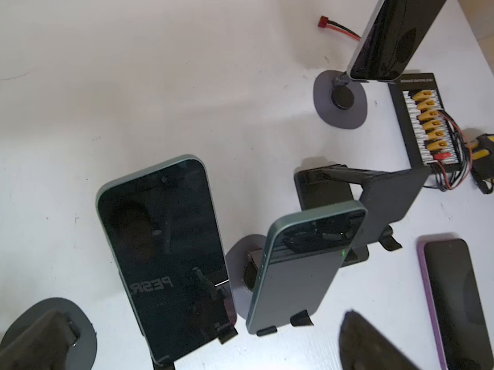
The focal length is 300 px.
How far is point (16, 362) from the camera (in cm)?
7.1
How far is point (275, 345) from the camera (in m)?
0.33
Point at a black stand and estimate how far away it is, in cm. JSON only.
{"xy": [164, 369], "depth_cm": 22.8}
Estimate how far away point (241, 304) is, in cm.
32.8
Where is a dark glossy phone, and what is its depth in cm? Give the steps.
Location: (166, 254)
Endpoints: (122, 283), (222, 248)
Apparent size = √((222 − 122)² + (283 − 248)²) = 106 px
Real size ≈ 7.1 cm
Depth = focal length × real size / apparent size = 300 × 7.1 / 106 = 20.1 cm
